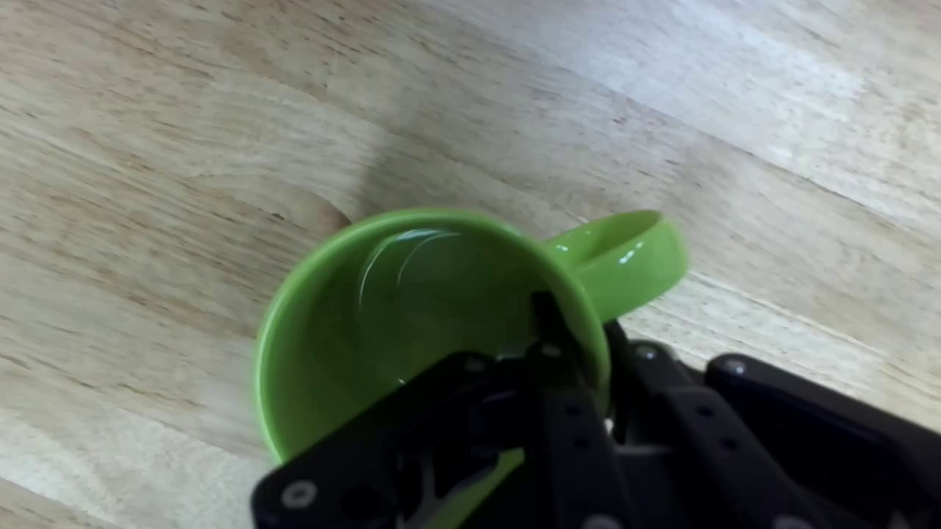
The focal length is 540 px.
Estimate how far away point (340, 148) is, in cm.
22.0
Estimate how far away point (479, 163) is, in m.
0.220
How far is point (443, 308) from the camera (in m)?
0.214
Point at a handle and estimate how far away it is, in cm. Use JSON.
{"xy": [622, 250], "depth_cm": 14.8}
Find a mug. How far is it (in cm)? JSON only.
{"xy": [406, 292], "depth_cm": 21.2}
